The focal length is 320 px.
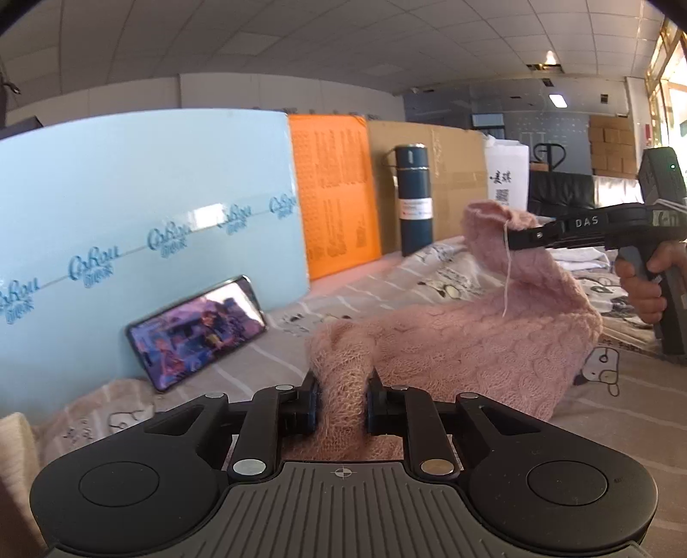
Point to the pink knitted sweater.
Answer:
(472,344)

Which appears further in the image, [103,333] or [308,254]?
[308,254]

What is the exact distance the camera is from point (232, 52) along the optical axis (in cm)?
275.5

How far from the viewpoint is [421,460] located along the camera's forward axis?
2.47 inches

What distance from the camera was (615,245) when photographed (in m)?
0.183

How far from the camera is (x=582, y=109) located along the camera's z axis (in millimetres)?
3542

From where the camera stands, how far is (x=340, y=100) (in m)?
4.753

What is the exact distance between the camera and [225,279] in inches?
13.94

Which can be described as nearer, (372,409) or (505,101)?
(372,409)

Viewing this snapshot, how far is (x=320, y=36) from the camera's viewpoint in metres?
2.762

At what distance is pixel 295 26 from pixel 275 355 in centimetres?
359.6

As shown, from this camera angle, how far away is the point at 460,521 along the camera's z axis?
0.043 m

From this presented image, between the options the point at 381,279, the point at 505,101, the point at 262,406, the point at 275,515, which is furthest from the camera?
the point at 505,101

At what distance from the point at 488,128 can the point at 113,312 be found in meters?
6.855

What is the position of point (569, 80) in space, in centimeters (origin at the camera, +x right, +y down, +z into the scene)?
(357.9, -343.6, 327.5)

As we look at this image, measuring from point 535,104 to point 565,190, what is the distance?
14.308ft

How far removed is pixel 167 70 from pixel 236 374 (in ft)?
13.795

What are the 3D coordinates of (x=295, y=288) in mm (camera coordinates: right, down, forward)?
(-71, -10, 459)
